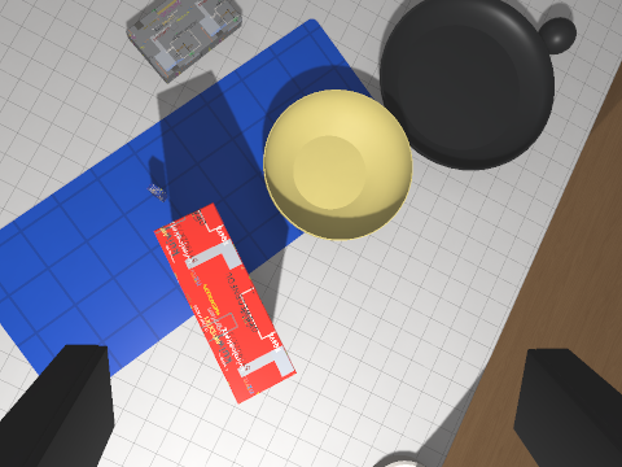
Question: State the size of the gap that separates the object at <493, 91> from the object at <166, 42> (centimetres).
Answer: 17

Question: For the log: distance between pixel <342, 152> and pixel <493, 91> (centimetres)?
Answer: 20

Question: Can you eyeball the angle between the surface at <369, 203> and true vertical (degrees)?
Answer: 58

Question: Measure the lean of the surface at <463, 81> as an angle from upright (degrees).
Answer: 90

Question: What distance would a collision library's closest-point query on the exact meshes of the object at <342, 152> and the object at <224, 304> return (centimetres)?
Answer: 6

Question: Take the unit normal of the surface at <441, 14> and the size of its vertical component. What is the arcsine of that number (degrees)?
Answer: 65

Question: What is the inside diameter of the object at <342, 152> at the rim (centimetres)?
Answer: 16

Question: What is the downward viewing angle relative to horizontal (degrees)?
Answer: 79

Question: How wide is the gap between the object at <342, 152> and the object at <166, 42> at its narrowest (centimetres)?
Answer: 12

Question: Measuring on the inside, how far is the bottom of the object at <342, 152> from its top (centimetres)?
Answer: 5

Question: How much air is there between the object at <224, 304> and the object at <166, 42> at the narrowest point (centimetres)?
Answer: 17

